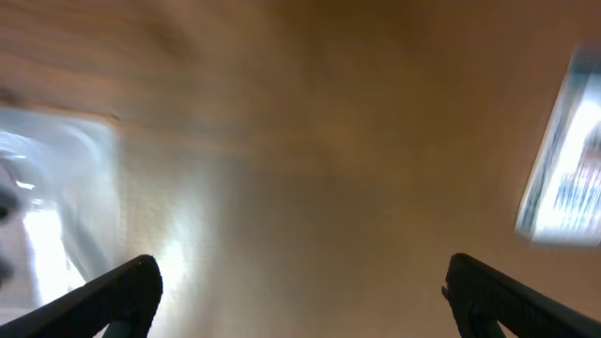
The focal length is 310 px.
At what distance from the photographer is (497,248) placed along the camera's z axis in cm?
28.8

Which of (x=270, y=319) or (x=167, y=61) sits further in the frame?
(x=270, y=319)

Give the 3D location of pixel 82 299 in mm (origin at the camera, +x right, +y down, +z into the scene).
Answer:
(-46, 28, 64)

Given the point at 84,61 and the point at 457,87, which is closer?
the point at 84,61

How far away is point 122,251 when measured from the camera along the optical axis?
23.9 cm

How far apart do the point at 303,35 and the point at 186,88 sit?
89 mm

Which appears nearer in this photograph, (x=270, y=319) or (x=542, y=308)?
(x=542, y=308)

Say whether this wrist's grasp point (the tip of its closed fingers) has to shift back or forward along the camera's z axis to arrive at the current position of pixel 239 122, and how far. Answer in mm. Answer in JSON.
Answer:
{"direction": "forward", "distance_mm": 127}

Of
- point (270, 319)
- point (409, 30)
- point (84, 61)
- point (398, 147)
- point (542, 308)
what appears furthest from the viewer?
point (270, 319)

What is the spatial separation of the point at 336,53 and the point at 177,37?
10.8cm

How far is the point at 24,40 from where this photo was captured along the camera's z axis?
0.19m

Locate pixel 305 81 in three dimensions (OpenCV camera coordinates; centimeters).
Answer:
(0.6, -6.2, 21.9)

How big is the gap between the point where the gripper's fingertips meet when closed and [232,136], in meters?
0.15

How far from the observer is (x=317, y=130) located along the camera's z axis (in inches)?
9.10

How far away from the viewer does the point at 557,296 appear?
319mm

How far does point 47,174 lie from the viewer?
0.21 metres

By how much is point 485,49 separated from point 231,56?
7.47 inches

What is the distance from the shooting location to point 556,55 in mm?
238

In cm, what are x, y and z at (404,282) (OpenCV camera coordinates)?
(10.0, 10.8, 28.6)

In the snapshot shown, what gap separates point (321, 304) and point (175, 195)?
0.538ft

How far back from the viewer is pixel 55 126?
20.5 centimetres

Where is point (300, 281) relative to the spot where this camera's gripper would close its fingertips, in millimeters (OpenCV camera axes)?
(3, 66, 175)

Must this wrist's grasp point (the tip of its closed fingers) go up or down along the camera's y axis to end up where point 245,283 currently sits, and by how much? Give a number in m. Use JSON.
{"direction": "down", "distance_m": 0.065}

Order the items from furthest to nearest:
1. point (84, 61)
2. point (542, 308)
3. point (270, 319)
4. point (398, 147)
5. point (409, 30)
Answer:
point (270, 319) > point (398, 147) > point (409, 30) > point (84, 61) > point (542, 308)

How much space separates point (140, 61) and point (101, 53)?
24mm

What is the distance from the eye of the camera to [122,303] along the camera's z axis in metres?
0.08
